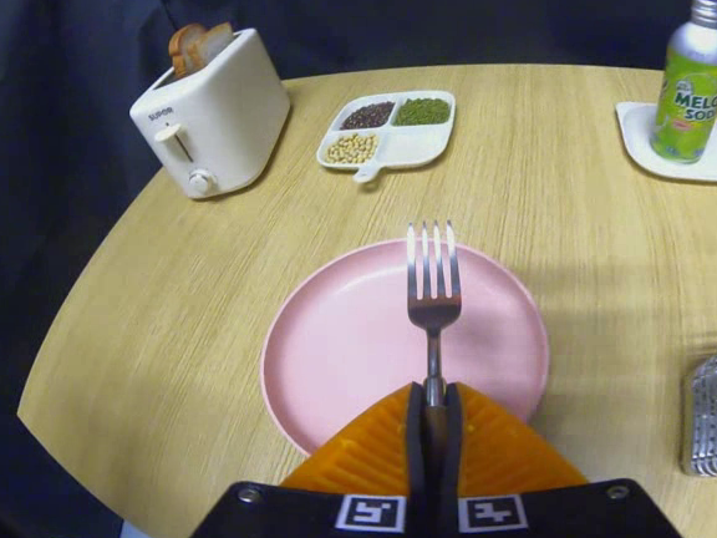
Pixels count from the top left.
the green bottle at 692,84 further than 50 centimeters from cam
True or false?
False

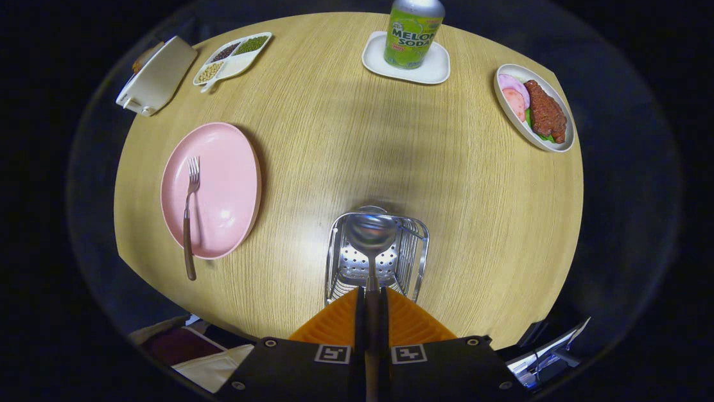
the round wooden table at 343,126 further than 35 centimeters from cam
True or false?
False

